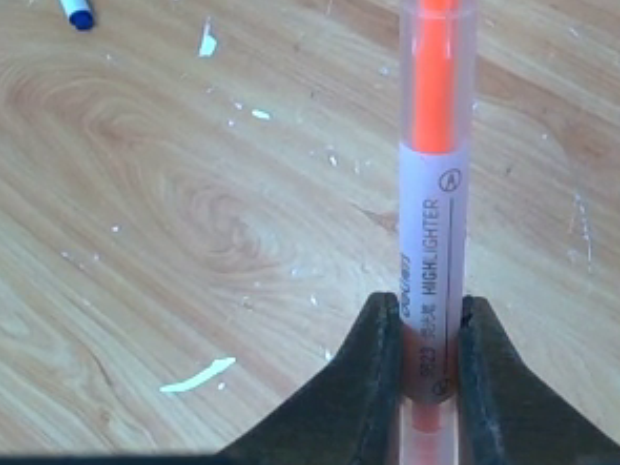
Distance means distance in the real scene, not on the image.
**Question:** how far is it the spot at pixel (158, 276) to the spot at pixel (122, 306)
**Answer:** 0.8 in

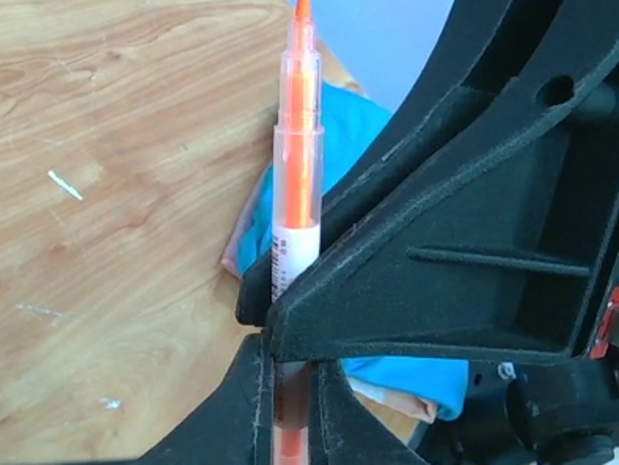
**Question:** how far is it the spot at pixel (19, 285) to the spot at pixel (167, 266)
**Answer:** 3.8 in

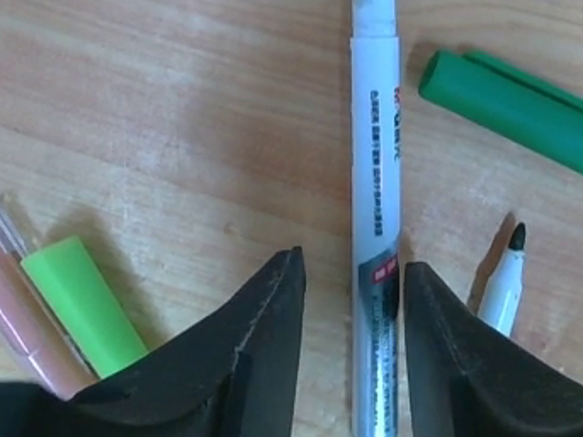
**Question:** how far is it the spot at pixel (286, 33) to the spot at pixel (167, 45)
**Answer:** 1.0 in

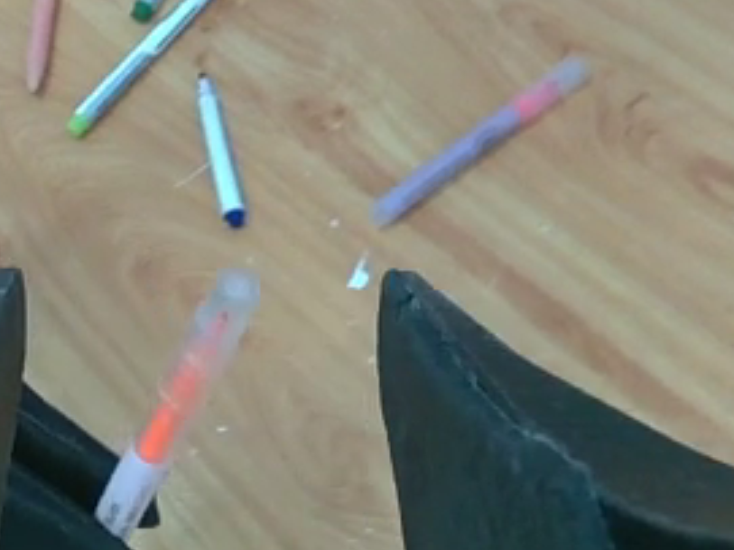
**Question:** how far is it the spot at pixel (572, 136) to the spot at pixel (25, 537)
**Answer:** 12.7 in

